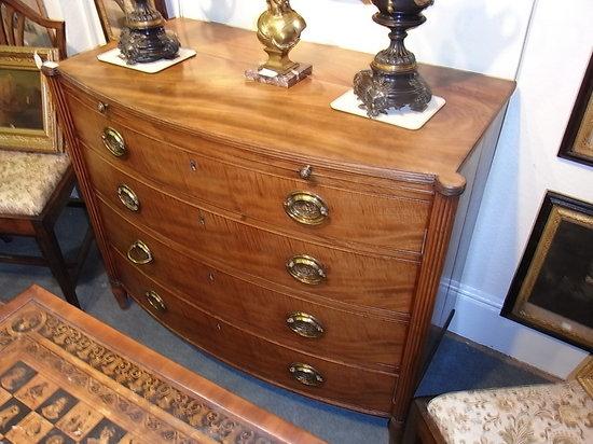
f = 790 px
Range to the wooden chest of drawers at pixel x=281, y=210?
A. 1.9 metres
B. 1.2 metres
A.
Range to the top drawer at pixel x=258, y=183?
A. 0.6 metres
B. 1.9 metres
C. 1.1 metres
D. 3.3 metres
B.
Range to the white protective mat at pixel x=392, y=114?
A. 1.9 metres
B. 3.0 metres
A.
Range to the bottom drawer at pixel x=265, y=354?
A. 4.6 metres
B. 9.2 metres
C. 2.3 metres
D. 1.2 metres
C.
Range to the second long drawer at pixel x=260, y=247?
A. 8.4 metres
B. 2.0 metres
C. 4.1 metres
B.
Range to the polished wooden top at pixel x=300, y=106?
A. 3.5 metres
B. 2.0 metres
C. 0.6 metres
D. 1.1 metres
B.
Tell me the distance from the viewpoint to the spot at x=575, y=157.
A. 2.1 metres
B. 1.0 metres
A.
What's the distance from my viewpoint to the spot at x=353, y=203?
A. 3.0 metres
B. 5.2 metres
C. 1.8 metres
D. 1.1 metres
C.
